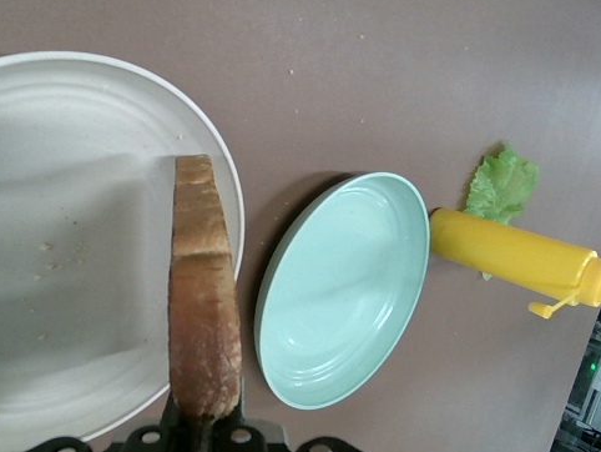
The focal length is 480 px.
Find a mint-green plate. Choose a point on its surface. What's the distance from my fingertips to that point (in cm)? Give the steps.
Where the fingertips would meet: at (207, 399), depth ≈ 16.4 cm
Mint-green plate: at (339, 292), depth ≈ 41.0 cm
Forward = object depth - fingertip depth = 41.0 - 16.4 = 24.6 cm
Right of the fingertips ≈ 9.7 cm
Down from the fingertips ≈ 0.2 cm
Distance = sqrt(forward^2 + right^2 + down^2) = sqrt(24.6^2 + 9.7^2 + 0.2^2) = 26.4 cm
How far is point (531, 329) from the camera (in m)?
0.81
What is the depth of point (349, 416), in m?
0.49
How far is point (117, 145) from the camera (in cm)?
24.2
